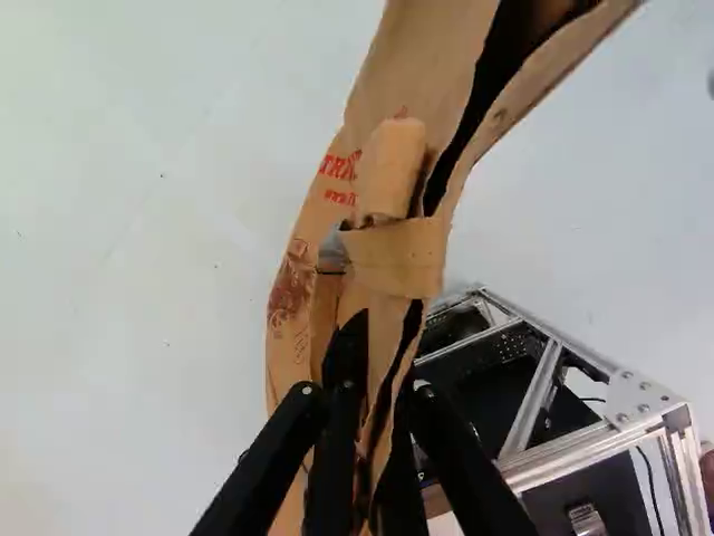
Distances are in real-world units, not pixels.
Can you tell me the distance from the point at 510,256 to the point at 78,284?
1289 millimetres

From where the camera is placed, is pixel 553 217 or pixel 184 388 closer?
pixel 553 217

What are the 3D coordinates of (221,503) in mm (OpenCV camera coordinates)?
(-45, 69, 81)

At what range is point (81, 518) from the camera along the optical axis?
0.979 meters

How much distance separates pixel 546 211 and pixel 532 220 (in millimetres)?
41

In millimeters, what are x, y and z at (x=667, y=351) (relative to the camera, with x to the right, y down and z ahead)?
(892, 214, 761)

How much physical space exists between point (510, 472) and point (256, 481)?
0.265m

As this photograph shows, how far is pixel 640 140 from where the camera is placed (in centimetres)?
66.4

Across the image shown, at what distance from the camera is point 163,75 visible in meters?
0.697

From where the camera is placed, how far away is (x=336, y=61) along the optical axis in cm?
67.1

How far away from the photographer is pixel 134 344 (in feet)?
2.717

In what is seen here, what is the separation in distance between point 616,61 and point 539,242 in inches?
18.83

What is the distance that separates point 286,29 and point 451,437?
0.924 metres

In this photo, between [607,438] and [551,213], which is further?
[551,213]

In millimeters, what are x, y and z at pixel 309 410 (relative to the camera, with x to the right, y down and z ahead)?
(-25, 58, 117)

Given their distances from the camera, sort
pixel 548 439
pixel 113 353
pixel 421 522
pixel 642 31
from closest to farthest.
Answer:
pixel 421 522 → pixel 548 439 → pixel 642 31 → pixel 113 353

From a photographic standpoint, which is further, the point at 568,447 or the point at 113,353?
the point at 113,353

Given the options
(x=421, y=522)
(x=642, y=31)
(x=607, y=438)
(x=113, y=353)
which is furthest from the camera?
(x=113, y=353)

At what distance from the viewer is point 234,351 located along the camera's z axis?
2.678 feet

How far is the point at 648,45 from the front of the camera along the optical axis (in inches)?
24.52

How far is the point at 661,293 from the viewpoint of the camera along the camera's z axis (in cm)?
72.9

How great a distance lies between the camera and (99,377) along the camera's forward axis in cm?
85.3

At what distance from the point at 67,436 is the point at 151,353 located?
1.652ft
